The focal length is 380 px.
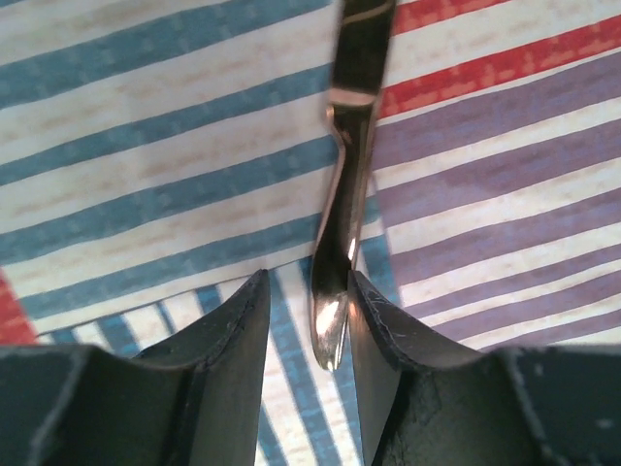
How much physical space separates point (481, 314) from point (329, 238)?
7.9cm

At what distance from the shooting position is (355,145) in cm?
13.9

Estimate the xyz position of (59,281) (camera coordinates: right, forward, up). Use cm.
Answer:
(-10.2, 15.0, -1.9)

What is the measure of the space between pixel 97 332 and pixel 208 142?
0.094 meters

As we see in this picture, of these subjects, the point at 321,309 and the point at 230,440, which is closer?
the point at 230,440

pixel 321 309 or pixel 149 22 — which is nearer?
pixel 149 22

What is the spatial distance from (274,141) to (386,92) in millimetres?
44

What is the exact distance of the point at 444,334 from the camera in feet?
0.557

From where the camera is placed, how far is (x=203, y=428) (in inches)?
2.44

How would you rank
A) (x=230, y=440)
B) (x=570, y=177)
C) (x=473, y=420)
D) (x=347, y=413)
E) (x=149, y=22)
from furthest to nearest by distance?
(x=347, y=413)
(x=570, y=177)
(x=149, y=22)
(x=230, y=440)
(x=473, y=420)

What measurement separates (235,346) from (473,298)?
0.120 m

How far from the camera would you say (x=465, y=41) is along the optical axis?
13.2 centimetres

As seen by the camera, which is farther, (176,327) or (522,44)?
(176,327)

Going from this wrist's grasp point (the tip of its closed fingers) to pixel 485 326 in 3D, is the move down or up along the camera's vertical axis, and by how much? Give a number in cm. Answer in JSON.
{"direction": "down", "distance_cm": 2.4}

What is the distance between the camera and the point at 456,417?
47 millimetres

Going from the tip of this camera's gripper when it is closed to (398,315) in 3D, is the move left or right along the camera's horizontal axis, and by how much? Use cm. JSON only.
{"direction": "right", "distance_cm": 2.4}

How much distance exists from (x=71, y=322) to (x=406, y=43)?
171mm

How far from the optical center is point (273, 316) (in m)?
0.161

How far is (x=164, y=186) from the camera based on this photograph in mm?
142

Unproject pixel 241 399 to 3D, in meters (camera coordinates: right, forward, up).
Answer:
(-0.017, 0.089, -0.039)

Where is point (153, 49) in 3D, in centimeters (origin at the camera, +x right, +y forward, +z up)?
(-5.4, 12.7, 6.3)

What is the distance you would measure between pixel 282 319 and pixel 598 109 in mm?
150

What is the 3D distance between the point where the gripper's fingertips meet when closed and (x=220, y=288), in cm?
3.7

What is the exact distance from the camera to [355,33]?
0.422ft

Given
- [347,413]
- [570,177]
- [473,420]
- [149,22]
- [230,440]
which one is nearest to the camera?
[473,420]

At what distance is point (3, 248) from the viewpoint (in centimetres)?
14.5

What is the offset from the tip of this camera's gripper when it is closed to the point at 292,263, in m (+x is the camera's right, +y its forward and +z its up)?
(-0.006, 0.005, 0.006)
